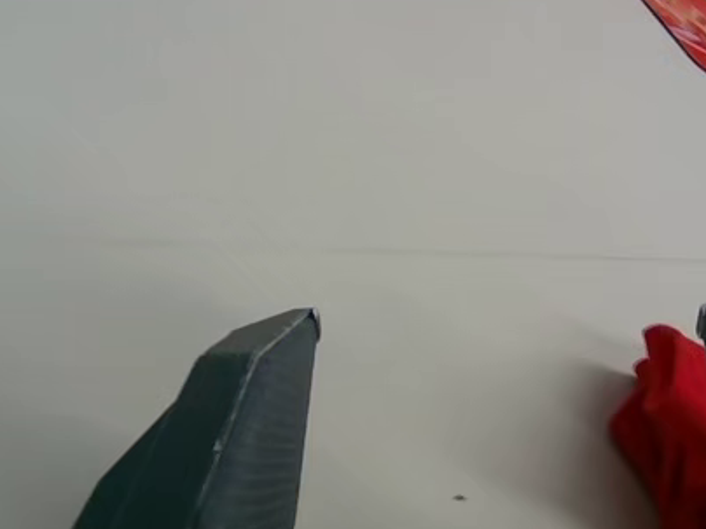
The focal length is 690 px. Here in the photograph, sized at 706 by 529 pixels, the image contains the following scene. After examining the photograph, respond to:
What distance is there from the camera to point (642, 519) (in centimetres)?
15.8

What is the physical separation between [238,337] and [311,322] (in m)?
0.018

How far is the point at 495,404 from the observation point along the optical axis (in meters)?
0.165

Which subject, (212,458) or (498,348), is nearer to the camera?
(212,458)

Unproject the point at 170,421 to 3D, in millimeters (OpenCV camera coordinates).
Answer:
(-18, 15, 69)

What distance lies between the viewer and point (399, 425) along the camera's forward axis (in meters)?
0.148

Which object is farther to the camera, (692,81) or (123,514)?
(692,81)

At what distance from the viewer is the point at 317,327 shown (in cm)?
10.6

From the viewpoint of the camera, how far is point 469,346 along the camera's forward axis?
17.5 centimetres

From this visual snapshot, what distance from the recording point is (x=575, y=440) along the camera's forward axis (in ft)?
0.549

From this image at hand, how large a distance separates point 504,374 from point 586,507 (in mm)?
38

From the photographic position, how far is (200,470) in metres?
0.063

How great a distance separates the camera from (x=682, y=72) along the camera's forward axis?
1.542 feet

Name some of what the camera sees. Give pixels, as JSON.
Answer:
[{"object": "red cloth", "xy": [696, 503]}]

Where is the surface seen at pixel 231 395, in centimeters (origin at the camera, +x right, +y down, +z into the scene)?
(-1.2, 1.3, 7.1)

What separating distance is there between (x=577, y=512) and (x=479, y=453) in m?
0.027

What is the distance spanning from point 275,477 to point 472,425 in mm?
88

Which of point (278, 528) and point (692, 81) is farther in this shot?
point (692, 81)
